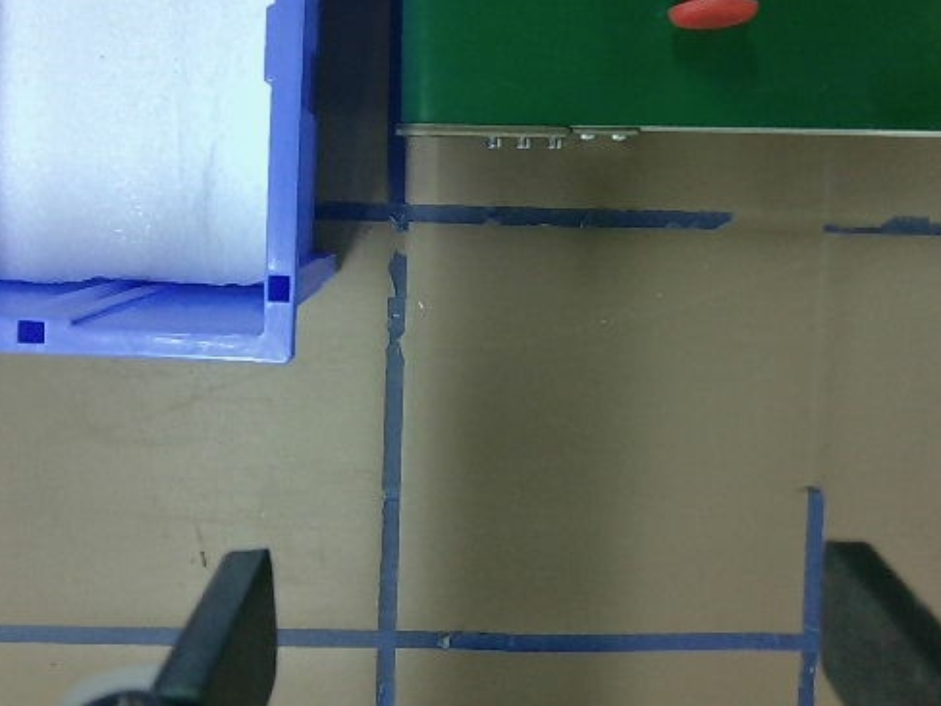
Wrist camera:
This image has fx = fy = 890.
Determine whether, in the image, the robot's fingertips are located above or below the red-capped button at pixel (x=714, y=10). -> Below.
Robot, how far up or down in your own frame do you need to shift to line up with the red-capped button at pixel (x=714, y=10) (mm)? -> Up by 134 mm.
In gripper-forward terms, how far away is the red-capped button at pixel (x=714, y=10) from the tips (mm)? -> 249 mm.
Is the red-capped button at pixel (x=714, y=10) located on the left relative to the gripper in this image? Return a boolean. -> False
